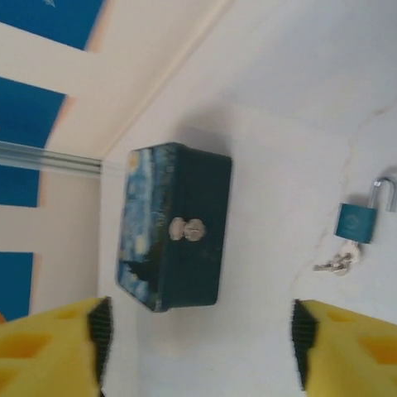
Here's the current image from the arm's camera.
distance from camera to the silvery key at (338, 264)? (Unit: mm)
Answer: 242 mm
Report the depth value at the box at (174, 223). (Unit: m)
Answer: 0.323 m
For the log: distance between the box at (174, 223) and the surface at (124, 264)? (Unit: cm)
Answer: 11.6 cm
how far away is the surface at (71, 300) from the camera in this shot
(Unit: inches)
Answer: 29.8 in
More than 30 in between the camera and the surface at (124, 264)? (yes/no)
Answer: No
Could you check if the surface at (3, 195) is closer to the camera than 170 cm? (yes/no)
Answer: Yes
